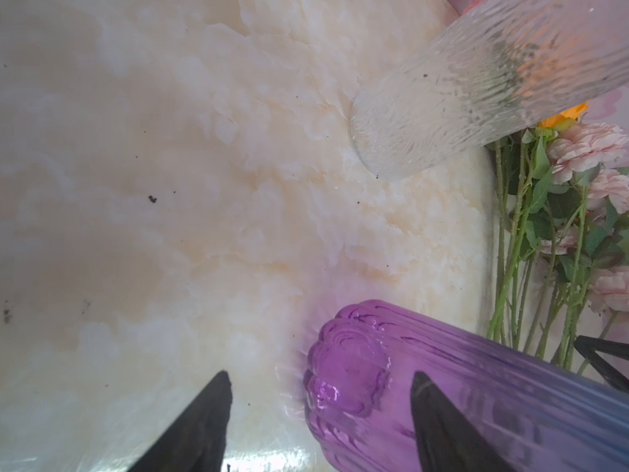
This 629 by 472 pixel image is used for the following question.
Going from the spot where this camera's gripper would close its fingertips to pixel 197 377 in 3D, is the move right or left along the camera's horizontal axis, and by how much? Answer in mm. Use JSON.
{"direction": "left", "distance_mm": 68}

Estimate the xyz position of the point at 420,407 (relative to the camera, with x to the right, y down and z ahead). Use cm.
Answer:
(3.4, 5.1, 8.4)

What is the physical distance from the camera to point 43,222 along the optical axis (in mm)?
127

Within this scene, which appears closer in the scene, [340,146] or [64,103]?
[64,103]

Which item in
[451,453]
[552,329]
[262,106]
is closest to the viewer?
[451,453]

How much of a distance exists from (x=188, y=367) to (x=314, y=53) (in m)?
0.232

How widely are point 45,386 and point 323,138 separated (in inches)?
8.31

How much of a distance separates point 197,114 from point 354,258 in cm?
14.8

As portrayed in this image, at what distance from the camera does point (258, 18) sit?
19.4cm

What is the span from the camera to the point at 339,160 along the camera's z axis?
222mm

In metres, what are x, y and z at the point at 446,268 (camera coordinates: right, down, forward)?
(0.143, 0.033, 0.285)

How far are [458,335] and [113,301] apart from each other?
18.0cm

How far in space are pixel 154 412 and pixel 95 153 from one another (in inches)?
5.16

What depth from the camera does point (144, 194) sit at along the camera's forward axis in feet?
0.487

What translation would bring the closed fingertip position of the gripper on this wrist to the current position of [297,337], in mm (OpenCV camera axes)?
(-13, 17, 94)

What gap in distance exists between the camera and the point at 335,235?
0.213m

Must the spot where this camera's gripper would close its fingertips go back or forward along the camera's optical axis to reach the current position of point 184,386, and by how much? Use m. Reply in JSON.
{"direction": "forward", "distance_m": 0.056}

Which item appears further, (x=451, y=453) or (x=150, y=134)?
(x=150, y=134)

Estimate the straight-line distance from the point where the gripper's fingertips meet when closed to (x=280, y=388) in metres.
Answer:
0.099

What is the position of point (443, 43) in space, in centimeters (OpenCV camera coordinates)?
(7.9, -11.0, 16.0)

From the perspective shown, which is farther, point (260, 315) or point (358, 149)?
point (358, 149)

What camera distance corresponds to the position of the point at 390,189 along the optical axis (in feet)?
0.822

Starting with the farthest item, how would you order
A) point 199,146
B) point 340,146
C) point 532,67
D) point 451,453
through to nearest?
point 340,146 → point 199,146 → point 532,67 → point 451,453

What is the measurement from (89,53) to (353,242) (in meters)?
0.196

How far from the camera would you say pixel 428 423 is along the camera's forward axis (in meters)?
0.079

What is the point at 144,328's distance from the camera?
143 millimetres

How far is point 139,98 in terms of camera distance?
15.1 cm
